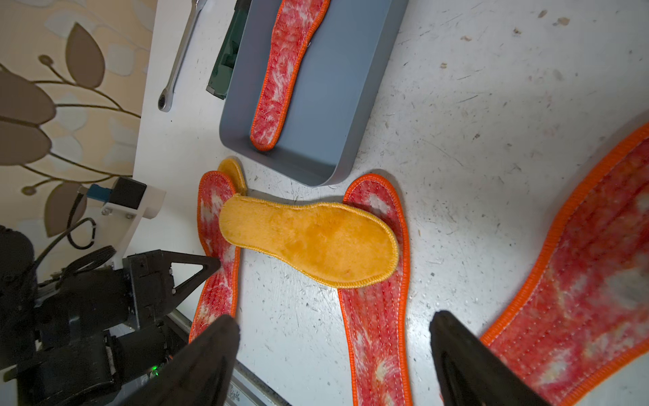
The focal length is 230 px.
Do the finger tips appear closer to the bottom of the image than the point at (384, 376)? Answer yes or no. no
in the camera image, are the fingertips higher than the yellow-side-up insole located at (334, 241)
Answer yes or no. no
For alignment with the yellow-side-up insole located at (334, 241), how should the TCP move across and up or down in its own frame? 0.2 inches right and 1.9 inches down
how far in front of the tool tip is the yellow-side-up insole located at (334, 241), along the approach 4.8 inches
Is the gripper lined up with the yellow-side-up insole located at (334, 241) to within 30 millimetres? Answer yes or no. no
